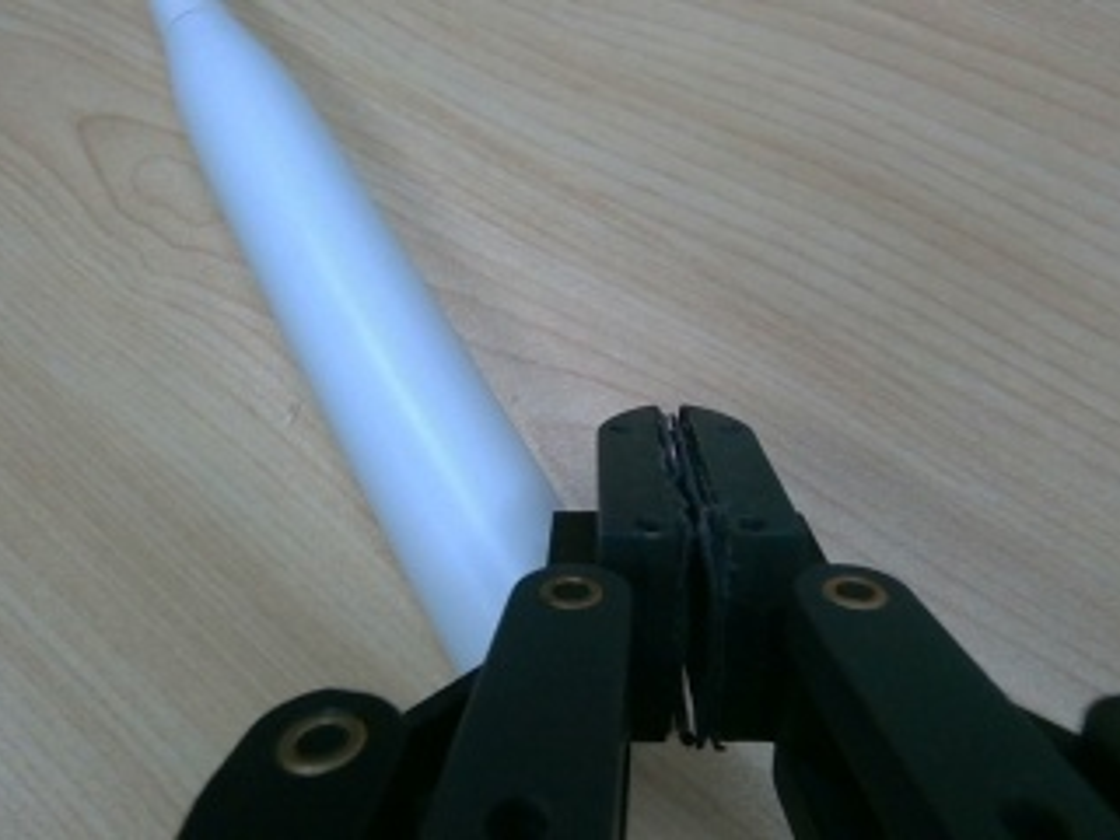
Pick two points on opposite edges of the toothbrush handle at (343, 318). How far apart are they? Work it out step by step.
Actual size ≈ 2.4 cm
Edge pixels: (292, 344), (417, 281)
Apparent size = √((417 − 292)² + (344 − 281)²) = 140 px
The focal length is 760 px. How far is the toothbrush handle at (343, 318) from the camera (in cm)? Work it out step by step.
Depth = focal length × actual size ÷ apparent size = 760 × 2.4 ÷ 140 = 13.0 cm
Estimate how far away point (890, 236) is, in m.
0.145
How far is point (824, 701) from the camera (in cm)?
6.2
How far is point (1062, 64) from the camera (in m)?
0.158
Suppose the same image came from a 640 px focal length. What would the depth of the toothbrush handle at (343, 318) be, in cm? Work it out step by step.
Depth = focal length × actual size ÷ apparent size = 640 × 2.4 ÷ 140 = 11.0 cm
